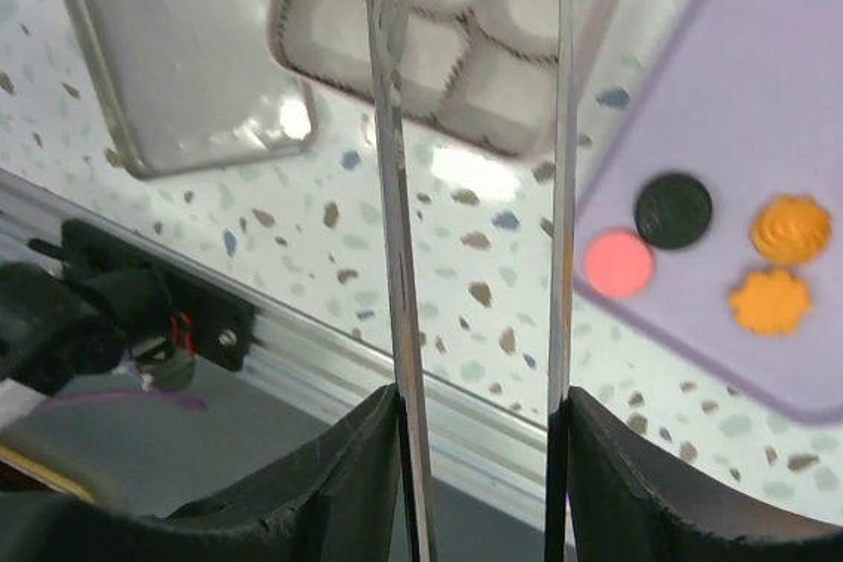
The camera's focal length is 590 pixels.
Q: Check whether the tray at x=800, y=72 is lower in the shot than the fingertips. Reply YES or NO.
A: NO.
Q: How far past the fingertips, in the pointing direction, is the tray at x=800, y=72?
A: Something like 225 millimetres.
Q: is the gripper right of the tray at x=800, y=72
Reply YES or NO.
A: NO
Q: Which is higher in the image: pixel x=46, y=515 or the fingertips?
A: In the image, the fingertips appear higher than pixel x=46, y=515.
